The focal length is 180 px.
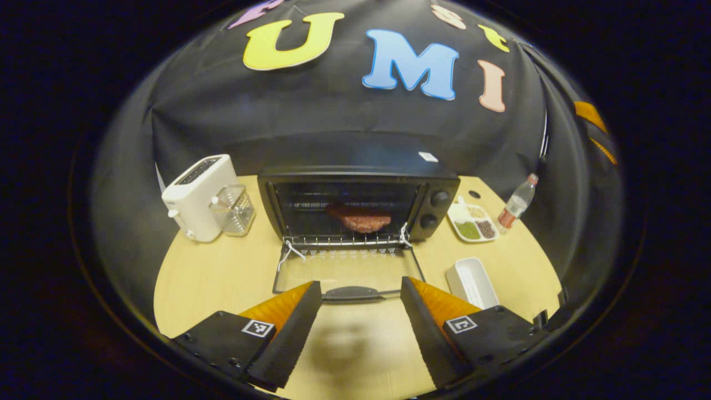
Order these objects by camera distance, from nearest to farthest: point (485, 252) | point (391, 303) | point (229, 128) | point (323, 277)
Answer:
point (391, 303) < point (323, 277) < point (485, 252) < point (229, 128)

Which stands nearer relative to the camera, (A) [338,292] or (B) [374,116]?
(A) [338,292]

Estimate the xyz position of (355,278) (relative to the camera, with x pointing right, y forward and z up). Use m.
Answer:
(-0.001, 0.309, -0.159)

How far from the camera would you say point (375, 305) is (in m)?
0.264

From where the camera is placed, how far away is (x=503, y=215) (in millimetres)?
385

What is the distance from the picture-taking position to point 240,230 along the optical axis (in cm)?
36.0

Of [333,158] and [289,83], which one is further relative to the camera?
[289,83]

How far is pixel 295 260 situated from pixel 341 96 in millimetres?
519

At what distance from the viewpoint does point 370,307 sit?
0.856 feet

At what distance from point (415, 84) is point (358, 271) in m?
0.633

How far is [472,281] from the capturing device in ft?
0.949

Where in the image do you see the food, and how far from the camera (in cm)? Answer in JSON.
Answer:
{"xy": [360, 221], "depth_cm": 33.0}

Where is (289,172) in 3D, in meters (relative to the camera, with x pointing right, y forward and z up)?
(-0.100, 0.254, 0.054)

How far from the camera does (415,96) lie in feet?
1.514

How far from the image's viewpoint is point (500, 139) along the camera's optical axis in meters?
0.563

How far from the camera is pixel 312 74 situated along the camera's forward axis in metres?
0.381

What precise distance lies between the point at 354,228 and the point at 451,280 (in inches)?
9.13

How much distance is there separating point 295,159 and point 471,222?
1.576 feet
